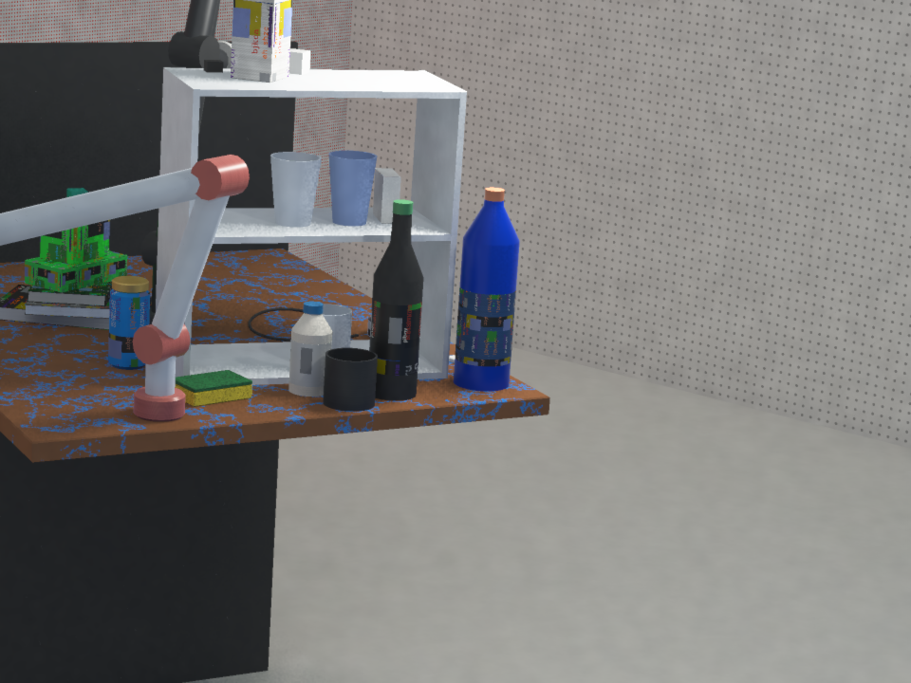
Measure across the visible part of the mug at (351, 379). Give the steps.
True size ≈ 7.5 cm
Edges: (325, 378), (375, 381)
Size in pixels = √((375 − 325)² + (381 − 378)²) = 50 px
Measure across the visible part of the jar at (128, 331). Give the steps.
True size ≈ 14.4 cm
Edges: (127, 369), (130, 276)
Size in pixels = √((130 − 127)² + (369 − 276)²) = 93 px
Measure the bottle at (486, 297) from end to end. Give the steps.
True size ≈ 31.5 cm
Edges: (480, 390), (495, 188)
Size in pixels = √((495 − 480)² + (390 − 188)²) = 203 px
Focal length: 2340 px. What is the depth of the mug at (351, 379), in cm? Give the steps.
Distance = focal length × true size ÷ size in pixels = 2340 × 7.5 ÷ 50 = 351.0 cm
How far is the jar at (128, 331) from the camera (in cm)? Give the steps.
Distance = focal length × true size ÷ size in pixels = 2340 × 14.4 ÷ 93 = 362.3 cm
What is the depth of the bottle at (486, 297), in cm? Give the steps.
Distance = focal length × true size ÷ size in pixels = 2340 × 31.5 ÷ 203 = 363.1 cm
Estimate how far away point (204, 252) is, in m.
3.30
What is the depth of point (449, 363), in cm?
377.8
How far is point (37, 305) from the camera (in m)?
3.81
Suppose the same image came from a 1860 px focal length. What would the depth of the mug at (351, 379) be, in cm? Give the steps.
Distance = focal length × true size ÷ size in pixels = 1860 × 7.5 ÷ 50 = 279.0 cm
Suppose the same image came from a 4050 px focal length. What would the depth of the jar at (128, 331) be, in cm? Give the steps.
Distance = focal length × true size ÷ size in pixels = 4050 × 14.4 ÷ 93 = 627.1 cm
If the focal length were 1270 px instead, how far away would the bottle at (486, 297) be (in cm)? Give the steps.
Distance = focal length × true size ÷ size in pixels = 1270 × 31.5 ÷ 203 = 197.1 cm
